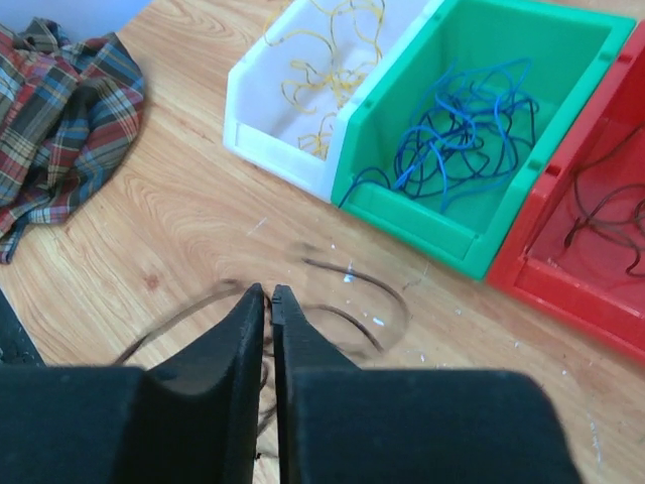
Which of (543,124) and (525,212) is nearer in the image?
(525,212)

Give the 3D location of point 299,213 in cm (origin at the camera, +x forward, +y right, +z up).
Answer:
(36.7, -2.0, 2.4)

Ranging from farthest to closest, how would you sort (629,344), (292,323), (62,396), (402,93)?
(402,93) > (629,344) > (292,323) > (62,396)

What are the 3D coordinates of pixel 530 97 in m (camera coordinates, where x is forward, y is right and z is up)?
(0.325, 0.150, 0.105)

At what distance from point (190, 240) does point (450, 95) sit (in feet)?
0.825

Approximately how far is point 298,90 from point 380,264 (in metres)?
0.187

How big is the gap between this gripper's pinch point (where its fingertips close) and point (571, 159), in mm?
195

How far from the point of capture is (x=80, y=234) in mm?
415

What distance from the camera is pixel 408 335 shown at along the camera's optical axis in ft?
0.996

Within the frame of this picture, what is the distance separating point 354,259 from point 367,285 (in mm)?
24

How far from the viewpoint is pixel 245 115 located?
370 millimetres

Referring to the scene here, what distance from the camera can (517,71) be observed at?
1.135 feet

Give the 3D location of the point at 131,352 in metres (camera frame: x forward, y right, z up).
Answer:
(0.345, -0.158, -0.091)

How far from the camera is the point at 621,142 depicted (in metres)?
0.324

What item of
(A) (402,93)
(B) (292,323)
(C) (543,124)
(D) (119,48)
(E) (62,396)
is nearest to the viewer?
(E) (62,396)

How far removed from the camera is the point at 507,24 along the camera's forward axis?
318 mm

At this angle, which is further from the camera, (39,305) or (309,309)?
(39,305)

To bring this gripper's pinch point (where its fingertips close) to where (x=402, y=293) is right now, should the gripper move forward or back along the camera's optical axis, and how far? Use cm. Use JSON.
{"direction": "forward", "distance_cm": 16.9}

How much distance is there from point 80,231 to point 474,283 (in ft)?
1.206

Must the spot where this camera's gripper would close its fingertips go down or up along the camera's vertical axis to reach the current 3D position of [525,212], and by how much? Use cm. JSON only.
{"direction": "up", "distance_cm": 3.5}

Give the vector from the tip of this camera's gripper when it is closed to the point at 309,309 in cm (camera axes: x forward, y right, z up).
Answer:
(18.0, 0.8, -3.2)

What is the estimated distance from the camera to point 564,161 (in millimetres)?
246

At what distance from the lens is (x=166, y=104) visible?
470mm

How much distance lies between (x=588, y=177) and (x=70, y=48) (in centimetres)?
51.8

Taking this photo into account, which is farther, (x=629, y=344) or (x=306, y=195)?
(x=306, y=195)

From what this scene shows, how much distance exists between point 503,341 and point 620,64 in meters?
0.180

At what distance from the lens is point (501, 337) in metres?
0.290
